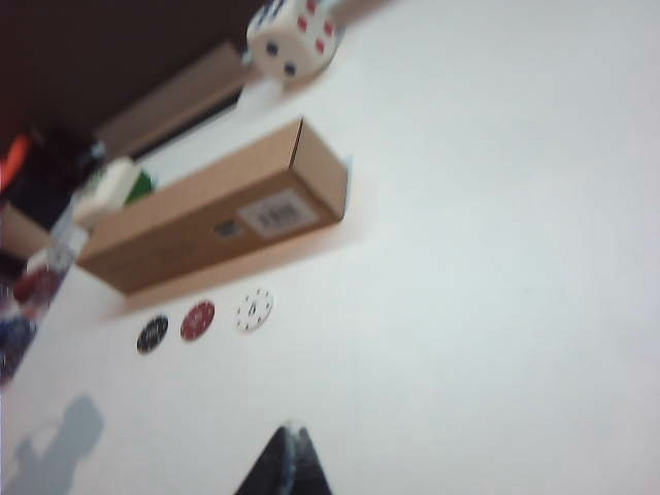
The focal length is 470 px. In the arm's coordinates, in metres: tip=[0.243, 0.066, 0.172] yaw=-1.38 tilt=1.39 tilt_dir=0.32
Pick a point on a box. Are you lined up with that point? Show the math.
Box: pixel (207, 221)
Spot straight below the gripper: below the image
Gap right in the image ≈ -0.185 m
Gap up in the image ≈ 0.258 m
Image right, in the arm's axes = (cos(yaw), sin(yaw)) = (cos(-1.38), sin(-1.38)) = (0.190, -0.982)
Image up, in the arm's axes = (-sin(yaw), cos(yaw)) = (0.982, 0.190)
Move = gap right * image right + gap up * image up = -0.185 * (0.190, -0.982) + 0.258 * (0.982, 0.190) = (0.218, 0.231) m
Target = tip + move = (0.243, 0.066) + (0.218, 0.231) = (0.461, 0.297) m
Distance to move = sqrt(0.218^2 + 0.231^2) = 0.318 m
Lined up (within 0.02 m)? 0.318 >= 0.02, so no
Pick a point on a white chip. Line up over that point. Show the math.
White chip: pixel (255, 310)
Spot straight below the gripper: below the image
Gap right in the image ≈ -0.164 m
Gap up in the image ≈ 0.188 m
Image right, in the arm's axes = (cos(yaw), sin(yaw)) = (cos(-1.38), sin(-1.38)) = (0.190, -0.982)
Image up, in the arm's axes = (-sin(yaw), cos(yaw)) = (0.982, 0.190)
Move = gap right * image right + gap up * image up = -0.164 * (0.190, -0.982) + 0.188 * (0.982, 0.190) = (0.153, 0.197) m
Target = tip + move = (0.243, 0.066) + (0.153, 0.197) = (0.396, 0.263) m
Distance to move = sqrt(0.153^2 + 0.197^2) = 0.249 m
Lined up before the move (within 0.02 m)? 0.249 >= 0.02, so no
